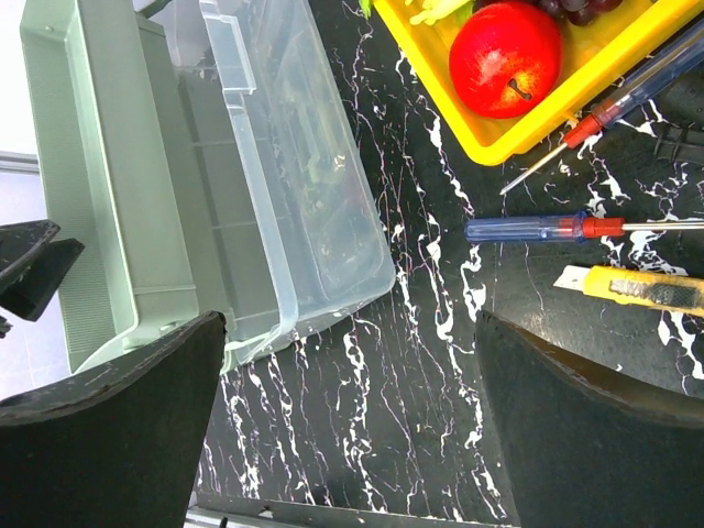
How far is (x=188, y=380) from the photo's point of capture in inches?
4.58

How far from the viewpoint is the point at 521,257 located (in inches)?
13.96

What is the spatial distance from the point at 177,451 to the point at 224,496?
28.84 inches

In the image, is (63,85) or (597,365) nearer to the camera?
(597,365)

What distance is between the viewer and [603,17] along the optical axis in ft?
0.975

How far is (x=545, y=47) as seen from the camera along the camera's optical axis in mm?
280

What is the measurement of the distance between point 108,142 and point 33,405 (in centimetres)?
28.1

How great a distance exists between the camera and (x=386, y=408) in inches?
18.33

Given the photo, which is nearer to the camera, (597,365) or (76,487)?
(76,487)

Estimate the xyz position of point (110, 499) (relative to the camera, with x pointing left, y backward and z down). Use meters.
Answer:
(0.046, -0.079, 0.043)

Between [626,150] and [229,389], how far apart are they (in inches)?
24.61

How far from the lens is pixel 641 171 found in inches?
11.55

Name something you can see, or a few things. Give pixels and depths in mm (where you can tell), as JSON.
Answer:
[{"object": "table", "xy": [418, 440], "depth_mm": 438}, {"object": "screwdriver", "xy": [528, 229], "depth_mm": 330}, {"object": "clear lid", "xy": [297, 165]}]

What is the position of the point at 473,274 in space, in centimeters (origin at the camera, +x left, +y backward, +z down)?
(-10.5, -38.6, 0.5)

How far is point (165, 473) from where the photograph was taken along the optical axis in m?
0.102

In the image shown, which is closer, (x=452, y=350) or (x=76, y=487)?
(x=76, y=487)

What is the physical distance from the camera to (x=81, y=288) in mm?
397
